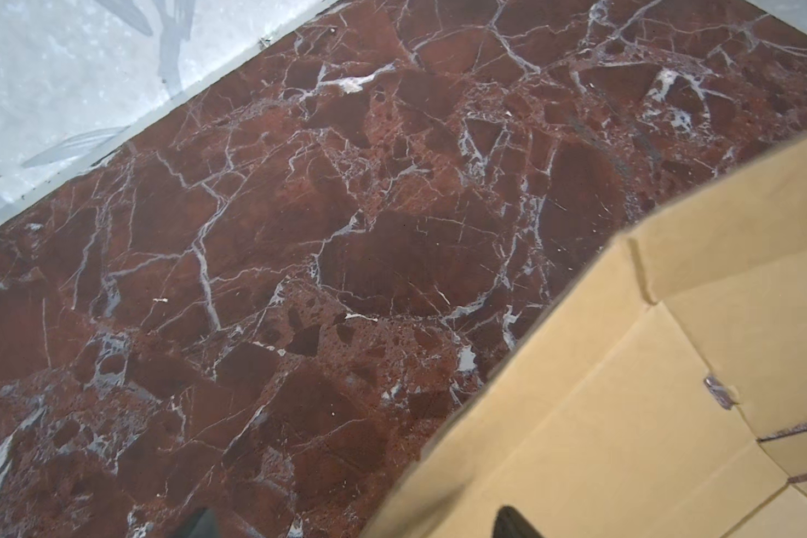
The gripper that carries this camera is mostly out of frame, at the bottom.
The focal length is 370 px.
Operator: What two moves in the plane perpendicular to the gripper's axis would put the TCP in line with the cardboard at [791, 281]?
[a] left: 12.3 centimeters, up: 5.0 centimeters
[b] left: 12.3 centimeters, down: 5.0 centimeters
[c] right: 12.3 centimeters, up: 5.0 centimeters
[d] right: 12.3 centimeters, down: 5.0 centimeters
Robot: c
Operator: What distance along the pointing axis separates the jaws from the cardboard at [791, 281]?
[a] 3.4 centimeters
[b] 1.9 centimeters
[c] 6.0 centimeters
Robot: a
